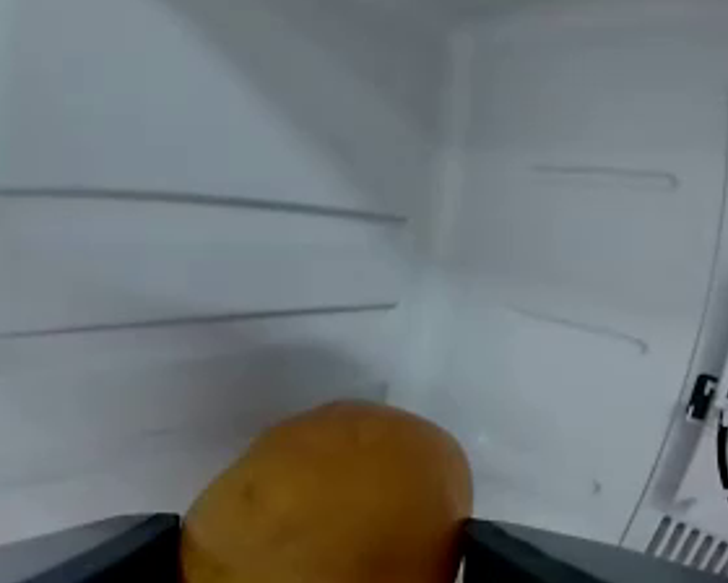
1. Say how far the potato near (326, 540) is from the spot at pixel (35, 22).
5.7 inches
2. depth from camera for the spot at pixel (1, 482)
3.2 inches
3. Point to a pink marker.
no pink marker visible
